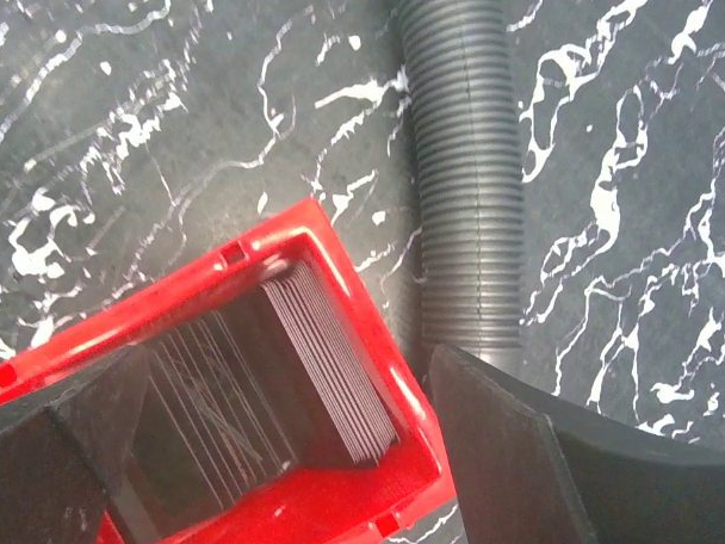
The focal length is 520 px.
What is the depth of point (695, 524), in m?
0.053
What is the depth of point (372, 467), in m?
0.216
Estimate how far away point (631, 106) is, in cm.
27.2
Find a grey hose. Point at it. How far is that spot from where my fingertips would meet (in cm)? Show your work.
Where the fingertips would meet: at (287, 358), depth ≈ 14.9 cm
Grey hose: at (452, 29), depth ≈ 22.2 cm
Ahead = object depth − fingertip depth = 22.2 − 14.9 = 7.3 cm
Right of the fingertips ≈ 7.0 cm
Down from the fingertips ≈ -13.3 cm
Distance = √(ahead² + right² + down²) = √(7.3² + 7.0² + (-13.3)²) = 16.7 cm
